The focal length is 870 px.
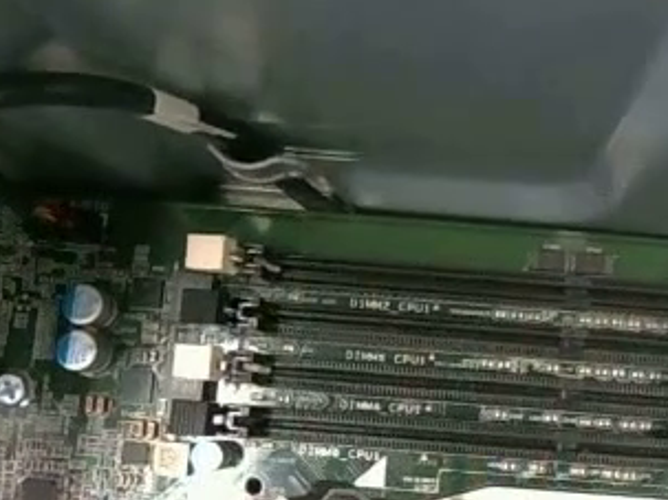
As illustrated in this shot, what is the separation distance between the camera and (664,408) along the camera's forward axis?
0.545ft

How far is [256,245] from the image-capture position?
0.174 metres

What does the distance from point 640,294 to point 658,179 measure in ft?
0.111

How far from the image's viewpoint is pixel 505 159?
0.502 ft

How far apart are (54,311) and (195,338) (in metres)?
0.037

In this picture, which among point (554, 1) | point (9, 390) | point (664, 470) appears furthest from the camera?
point (9, 390)

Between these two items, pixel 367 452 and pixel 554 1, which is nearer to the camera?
pixel 554 1

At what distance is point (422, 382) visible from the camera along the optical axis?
6.85 inches

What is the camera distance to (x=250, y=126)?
0.155 metres

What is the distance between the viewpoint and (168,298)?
18.6cm

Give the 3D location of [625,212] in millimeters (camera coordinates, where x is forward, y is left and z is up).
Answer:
(166, -57, 8)

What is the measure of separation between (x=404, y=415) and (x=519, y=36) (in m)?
0.090

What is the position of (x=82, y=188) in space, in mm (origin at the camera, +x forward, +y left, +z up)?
(189, 50, 12)

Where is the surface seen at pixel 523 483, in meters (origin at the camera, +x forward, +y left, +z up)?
(0.168, -0.038, -0.047)

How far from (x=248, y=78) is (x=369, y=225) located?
0.183 feet

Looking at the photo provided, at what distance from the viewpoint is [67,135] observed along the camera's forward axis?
157mm

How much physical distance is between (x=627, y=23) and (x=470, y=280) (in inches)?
3.33

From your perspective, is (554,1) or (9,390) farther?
(9,390)

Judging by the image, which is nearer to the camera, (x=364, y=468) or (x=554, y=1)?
(x=554, y=1)

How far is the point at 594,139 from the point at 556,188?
30 millimetres

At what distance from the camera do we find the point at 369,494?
0.565 feet

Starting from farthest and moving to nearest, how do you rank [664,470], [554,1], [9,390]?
1. [9,390]
2. [664,470]
3. [554,1]

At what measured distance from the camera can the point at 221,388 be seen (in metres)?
0.166
